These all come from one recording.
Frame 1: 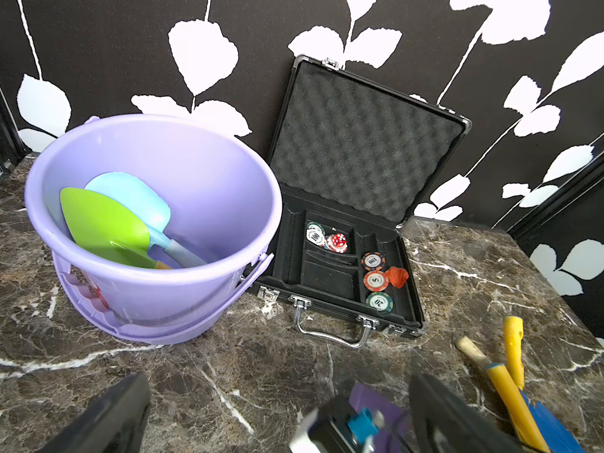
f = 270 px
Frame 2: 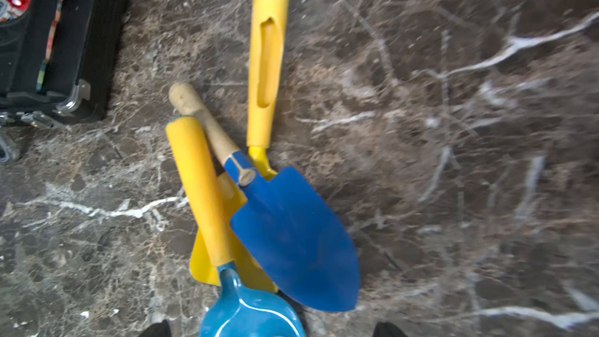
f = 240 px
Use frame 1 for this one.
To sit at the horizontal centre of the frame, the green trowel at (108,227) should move right.
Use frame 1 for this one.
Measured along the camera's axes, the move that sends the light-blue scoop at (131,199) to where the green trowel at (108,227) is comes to 1 centimeter to the left, 3 centimeters down and 2 centimeters back.
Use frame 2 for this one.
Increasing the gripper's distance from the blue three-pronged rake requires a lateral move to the right.
